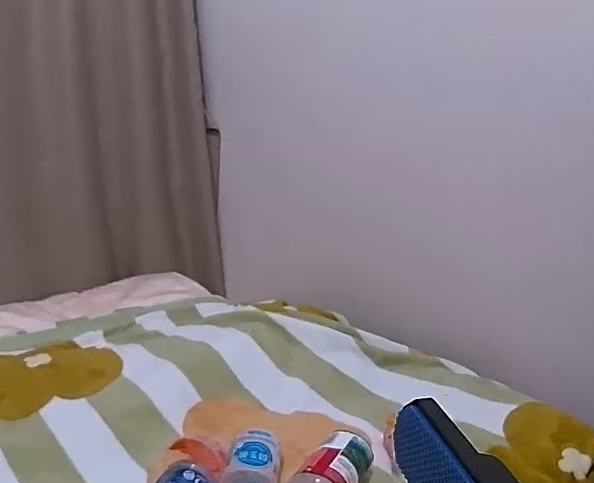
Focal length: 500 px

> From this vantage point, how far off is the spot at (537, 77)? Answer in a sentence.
In this image, the depth of the spot at (537, 77) is roughly 26.2 inches.
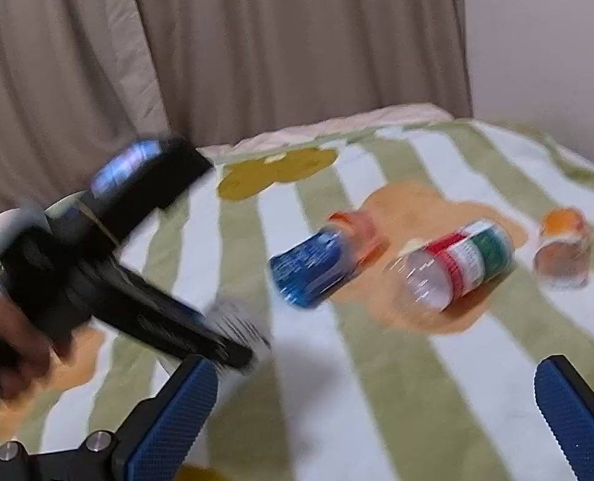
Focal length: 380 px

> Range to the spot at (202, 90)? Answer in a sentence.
The distance from the camera to the spot at (202, 90) comes out to 39.2 inches.
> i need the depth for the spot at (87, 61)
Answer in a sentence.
Seen from the camera, the spot at (87, 61) lies at a depth of 32.5 inches.
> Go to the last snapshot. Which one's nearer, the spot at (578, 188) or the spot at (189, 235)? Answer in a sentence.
The spot at (578, 188) and the spot at (189, 235) differ in depth, and the closer of them is the spot at (578, 188).
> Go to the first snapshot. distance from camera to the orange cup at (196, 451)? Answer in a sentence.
Relative to the camera, the orange cup at (196, 451) sits at a depth of 21.0 inches.
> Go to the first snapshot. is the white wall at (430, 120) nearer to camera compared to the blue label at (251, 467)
No.
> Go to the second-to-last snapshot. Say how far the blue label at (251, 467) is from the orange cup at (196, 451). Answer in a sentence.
The direct distance between the blue label at (251, 467) and the orange cup at (196, 451) works out to 3.2 inches.
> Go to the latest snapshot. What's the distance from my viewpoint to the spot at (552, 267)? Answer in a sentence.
From where the picture was taken, the spot at (552, 267) is about 12.0 inches away.
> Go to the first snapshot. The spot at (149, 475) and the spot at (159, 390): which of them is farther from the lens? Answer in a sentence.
Of the spot at (149, 475) and the spot at (159, 390), the camera is farther from the spot at (159, 390).
